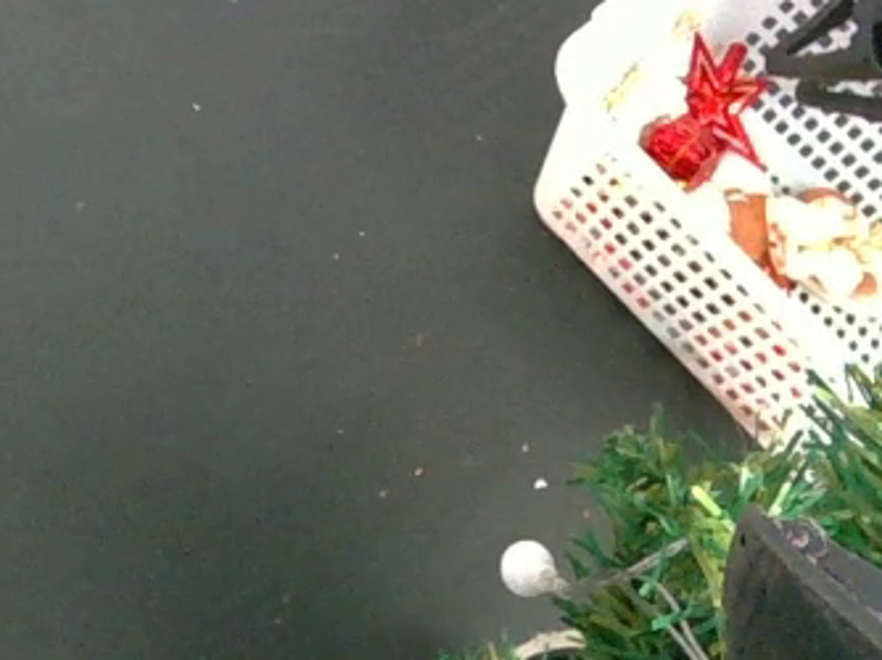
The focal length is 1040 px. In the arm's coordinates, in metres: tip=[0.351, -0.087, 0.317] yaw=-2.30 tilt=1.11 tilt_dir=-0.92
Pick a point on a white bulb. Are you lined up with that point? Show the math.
White bulb: at (529, 571)
Spot straight below the gripper: below the picture
Error right in the picture ~ 0.126 m
Error up in the picture ~ 0.064 m
Picture right, in the arm's axes = (cos(yaw), sin(yaw)) = (cos(-2.30), sin(-2.30)) = (-0.666, -0.746)
Picture up, in the arm's axes = (-sin(yaw), cos(yaw)) = (0.746, -0.666)
Move = error right * picture right + error up * picture up = 0.126 * (-0.666, -0.746) + 0.064 * (0.746, -0.666) = (-0.036, -0.137) m
New position = tip + move = (0.351, -0.087) + (-0.036, -0.137) = (0.315, -0.224) m
Distance to move = sqrt((-0.036)**2 + (-0.137)**2) = 0.142 m
Lined up (within 0.02 m)? 0.142 >= 0.02, so no
